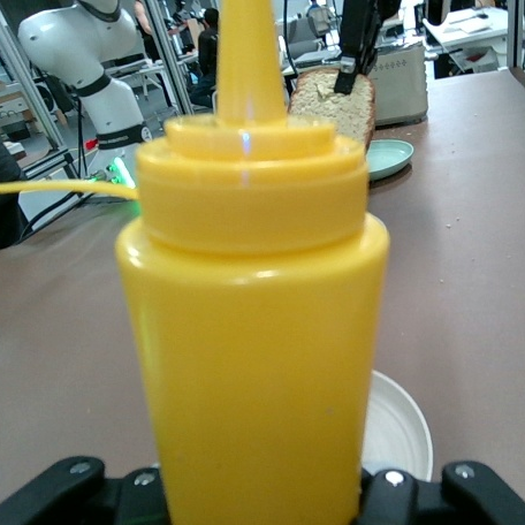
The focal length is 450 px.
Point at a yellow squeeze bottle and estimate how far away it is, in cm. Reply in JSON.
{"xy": [252, 256], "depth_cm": 6.0}
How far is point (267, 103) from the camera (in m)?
0.065
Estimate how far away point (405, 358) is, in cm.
44.2
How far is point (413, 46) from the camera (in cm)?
101.7
